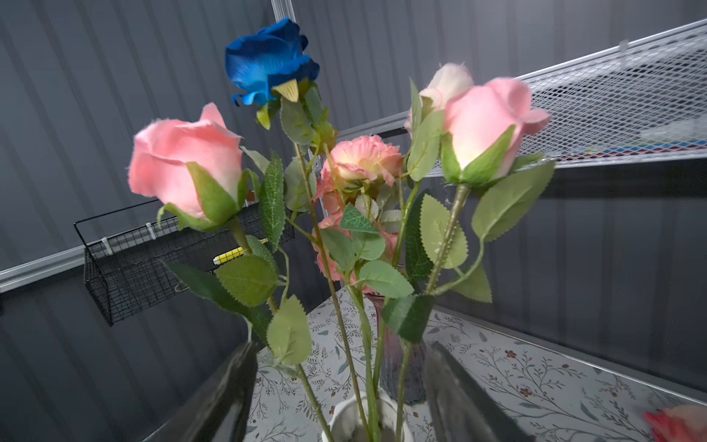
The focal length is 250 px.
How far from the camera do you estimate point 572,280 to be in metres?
0.45

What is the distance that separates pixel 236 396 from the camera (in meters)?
0.07

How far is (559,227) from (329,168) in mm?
459

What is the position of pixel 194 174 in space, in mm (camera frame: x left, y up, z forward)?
(75, 19, 128)

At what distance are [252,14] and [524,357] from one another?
0.99 metres

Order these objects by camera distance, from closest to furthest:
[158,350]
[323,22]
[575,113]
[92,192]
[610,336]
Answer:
[575,113] → [610,336] → [92,192] → [158,350] → [323,22]

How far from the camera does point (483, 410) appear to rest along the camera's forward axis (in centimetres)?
6.4

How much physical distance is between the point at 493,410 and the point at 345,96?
0.71 m

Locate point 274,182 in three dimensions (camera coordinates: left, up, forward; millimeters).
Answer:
(44, 20, 165)

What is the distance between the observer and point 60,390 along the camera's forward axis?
476 millimetres

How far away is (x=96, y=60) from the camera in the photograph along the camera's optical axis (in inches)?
19.04

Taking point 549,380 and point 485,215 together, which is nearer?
point 485,215

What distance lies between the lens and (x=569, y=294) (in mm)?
459

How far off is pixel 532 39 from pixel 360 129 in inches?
14.60

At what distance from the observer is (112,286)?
1.609 ft

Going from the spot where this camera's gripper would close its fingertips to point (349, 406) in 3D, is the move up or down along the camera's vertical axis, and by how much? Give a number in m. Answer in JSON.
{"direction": "down", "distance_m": 0.104}

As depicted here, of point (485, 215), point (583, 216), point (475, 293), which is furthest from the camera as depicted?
point (583, 216)

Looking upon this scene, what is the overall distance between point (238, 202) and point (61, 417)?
695 mm

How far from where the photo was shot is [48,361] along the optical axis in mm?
464

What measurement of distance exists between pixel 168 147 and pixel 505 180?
18.9 cm

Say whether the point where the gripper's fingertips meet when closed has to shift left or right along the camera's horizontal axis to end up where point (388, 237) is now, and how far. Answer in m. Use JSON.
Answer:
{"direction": "right", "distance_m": 0.038}

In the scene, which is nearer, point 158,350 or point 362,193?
point 362,193

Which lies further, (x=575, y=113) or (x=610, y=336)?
(x=610, y=336)

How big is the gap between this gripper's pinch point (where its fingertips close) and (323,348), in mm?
587

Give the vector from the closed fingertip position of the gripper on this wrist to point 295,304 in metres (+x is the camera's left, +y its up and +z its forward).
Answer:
(0.026, -0.001, 0.058)

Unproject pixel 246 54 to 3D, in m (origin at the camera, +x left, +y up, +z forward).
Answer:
(0.063, 0.102, 0.168)

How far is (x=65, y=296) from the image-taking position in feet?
1.55
